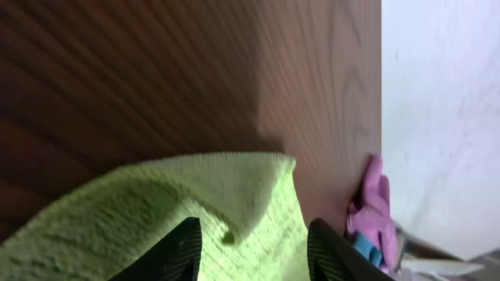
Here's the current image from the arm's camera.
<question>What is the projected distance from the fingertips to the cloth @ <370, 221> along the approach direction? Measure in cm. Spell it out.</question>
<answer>twenty-four centimetres</answer>
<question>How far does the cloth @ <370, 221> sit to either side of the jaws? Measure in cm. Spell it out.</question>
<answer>right: twenty centimetres</answer>
